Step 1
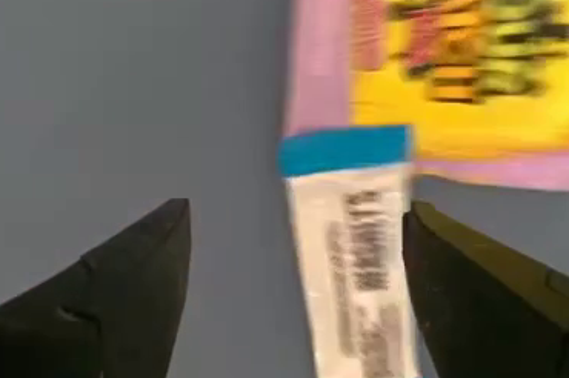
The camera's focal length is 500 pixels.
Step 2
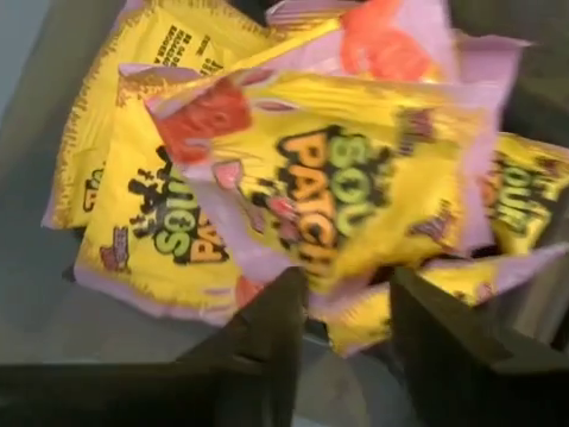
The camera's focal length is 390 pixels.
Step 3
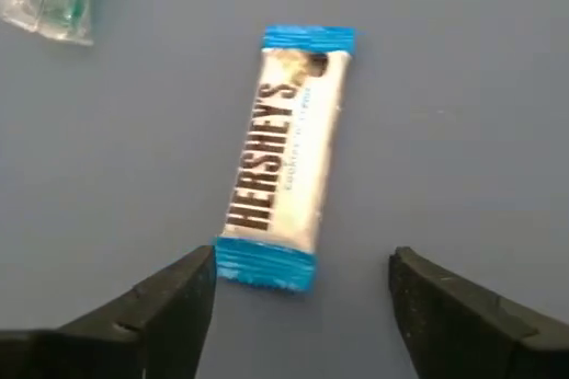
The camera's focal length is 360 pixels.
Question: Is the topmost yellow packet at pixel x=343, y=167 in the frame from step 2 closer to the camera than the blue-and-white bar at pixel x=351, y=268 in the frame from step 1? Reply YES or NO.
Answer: YES.

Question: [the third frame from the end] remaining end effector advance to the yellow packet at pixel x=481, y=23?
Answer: 2.0 centimeters.

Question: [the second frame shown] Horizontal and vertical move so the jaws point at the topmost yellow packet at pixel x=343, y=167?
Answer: 0.2 centimeters left / 3.2 centimeters up.

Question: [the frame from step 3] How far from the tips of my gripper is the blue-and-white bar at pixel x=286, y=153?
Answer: 3.5 centimeters.

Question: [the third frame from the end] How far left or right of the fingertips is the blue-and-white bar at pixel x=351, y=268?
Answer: 1.7 centimeters right.

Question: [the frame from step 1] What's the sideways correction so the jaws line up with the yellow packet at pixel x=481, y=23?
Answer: 4.1 centimeters right.

